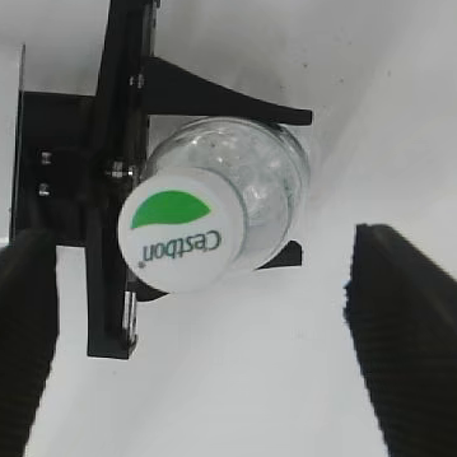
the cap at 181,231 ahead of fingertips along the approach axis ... 3.1 cm
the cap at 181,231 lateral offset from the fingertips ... left: 0.5 cm
